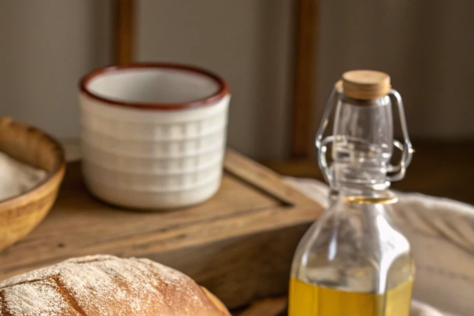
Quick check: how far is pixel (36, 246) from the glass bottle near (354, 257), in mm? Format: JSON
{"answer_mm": 239}

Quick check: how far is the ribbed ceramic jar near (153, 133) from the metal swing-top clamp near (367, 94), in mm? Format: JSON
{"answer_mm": 222}

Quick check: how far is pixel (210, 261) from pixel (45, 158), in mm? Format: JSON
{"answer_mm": 142}

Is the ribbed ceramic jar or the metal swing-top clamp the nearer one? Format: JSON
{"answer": "metal swing-top clamp"}

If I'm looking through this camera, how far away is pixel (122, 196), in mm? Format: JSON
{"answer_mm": 1154}

